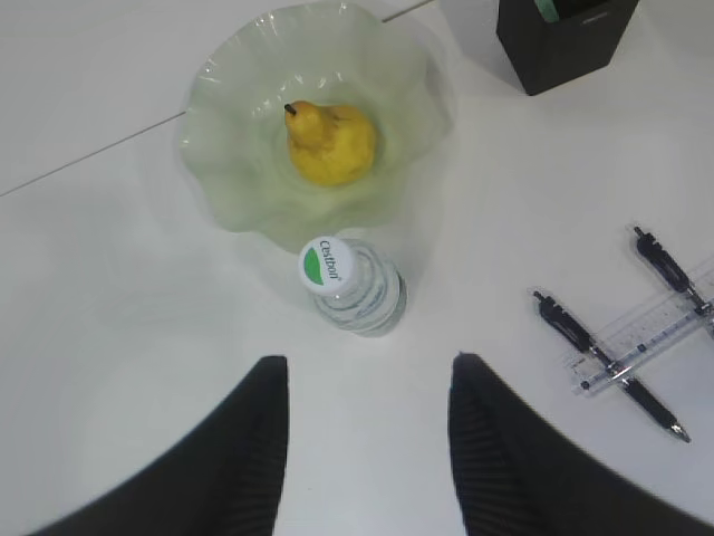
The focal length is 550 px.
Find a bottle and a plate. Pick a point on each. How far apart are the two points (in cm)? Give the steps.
Bottle: at (356, 287), depth ≈ 30.2 cm
Plate: at (223, 169), depth ≈ 47.6 cm
Offset across the image ≈ 14.7 cm
Depth offset = 47.6 − 30.2 = 17.4 cm
Distance = √(offset across the image² + depth offset²) = √(14.7² + 17.4²) = 22.8 cm
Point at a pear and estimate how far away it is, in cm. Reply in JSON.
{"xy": [330, 143], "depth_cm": 42.8}
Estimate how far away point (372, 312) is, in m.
0.340
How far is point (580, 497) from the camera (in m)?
0.069
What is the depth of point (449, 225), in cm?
46.2
